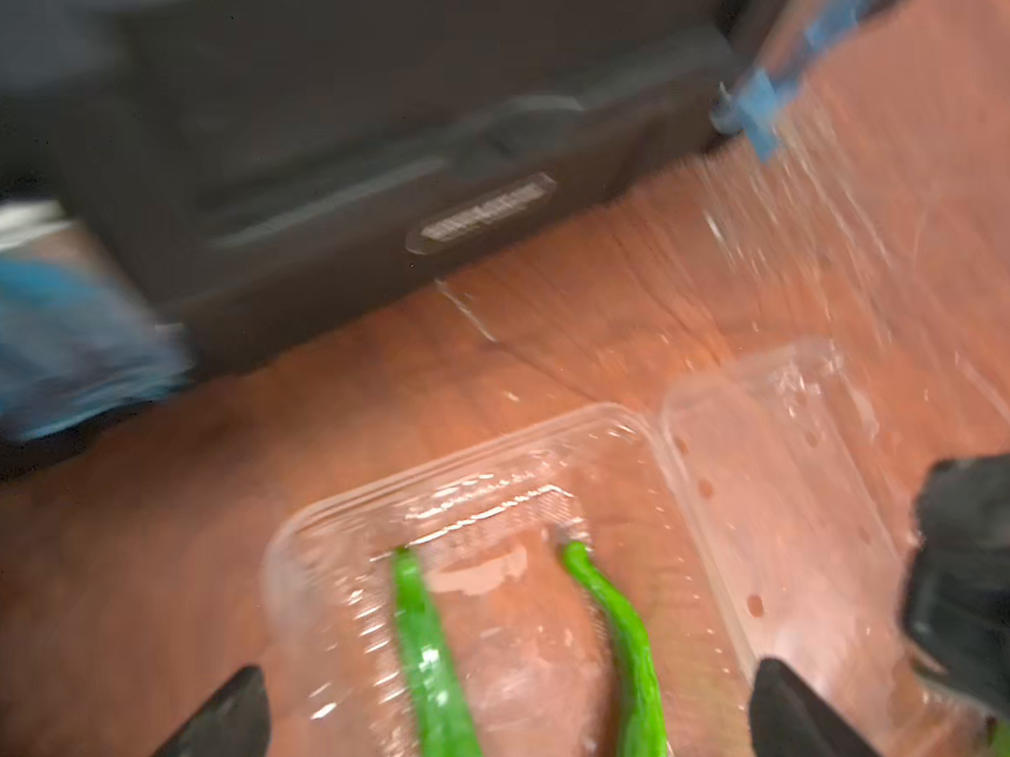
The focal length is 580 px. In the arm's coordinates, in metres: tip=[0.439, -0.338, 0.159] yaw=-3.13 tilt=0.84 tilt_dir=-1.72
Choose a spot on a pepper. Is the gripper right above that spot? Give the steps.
Pepper: at (450, 750)
Where the gripper would land: (452, 622)
Offset right in the image: about 0.001 m
Offset up in the image: about -0.039 m
Image right, in the arm's axes = (cos(yaw), sin(yaw)) = (cos(-3.13), sin(-3.13)) = (-1.000, -0.012)
Image up, in the arm's axes = (-sin(yaw), cos(yaw)) = (0.012, -1.000)
Move = offset right * image right + offset up * image up = 0.001 * (-1.000, -0.012) + (-0.039) * (0.012, -1.000) = (-0.001, 0.039) m
Goal = tip + move = (0.439, -0.338) + (-0.001, 0.039) = (0.438, -0.299) m
Length of the move = sqrt((-0.001)^2 + 0.039^2) = 0.039 m
Lined up (within 0.02 m)? 0.039 >= 0.02, so no
